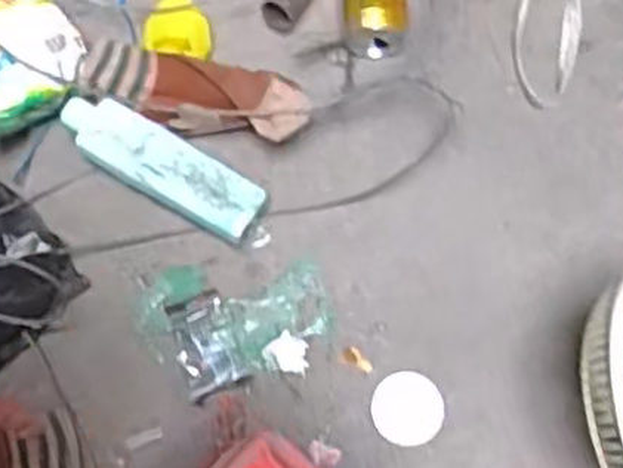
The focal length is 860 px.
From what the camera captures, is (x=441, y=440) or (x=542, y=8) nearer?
(x=441, y=440)

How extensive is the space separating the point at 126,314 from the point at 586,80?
0.50 meters

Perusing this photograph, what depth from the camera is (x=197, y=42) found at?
33.75 inches

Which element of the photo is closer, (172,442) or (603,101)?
(172,442)

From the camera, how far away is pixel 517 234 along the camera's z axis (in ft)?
2.65

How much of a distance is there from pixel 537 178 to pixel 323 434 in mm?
317

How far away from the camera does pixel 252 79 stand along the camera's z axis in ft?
2.76

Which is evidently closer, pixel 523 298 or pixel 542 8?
pixel 523 298

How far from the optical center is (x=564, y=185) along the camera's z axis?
82.1cm

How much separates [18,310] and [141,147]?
0.603 feet

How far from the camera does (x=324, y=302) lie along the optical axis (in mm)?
800

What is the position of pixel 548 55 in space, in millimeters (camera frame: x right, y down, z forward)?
(233, -175, 846)

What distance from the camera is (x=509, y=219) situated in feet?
2.67

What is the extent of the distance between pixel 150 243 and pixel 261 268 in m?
0.11

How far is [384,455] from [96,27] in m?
0.52

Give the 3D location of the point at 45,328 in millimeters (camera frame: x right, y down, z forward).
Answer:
(-245, 86, 798)

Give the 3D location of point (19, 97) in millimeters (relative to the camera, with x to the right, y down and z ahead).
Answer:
(-278, -131, 829)

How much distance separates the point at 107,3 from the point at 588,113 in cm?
50.4

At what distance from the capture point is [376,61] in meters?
0.87

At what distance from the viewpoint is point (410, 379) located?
0.77 metres

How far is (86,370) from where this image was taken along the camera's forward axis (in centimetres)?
79.0
